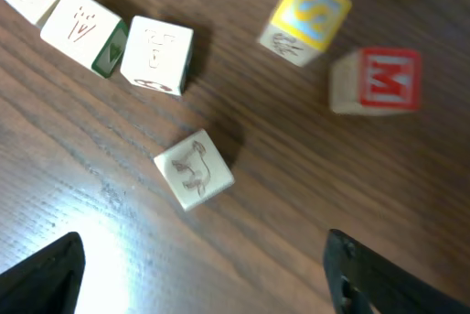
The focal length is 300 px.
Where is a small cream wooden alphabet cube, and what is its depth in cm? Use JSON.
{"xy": [84, 30], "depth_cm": 14.3}
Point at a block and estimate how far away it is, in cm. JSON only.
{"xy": [192, 166], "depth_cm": 14.7}
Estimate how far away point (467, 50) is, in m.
0.179
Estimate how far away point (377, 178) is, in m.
0.180
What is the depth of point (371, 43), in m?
0.178
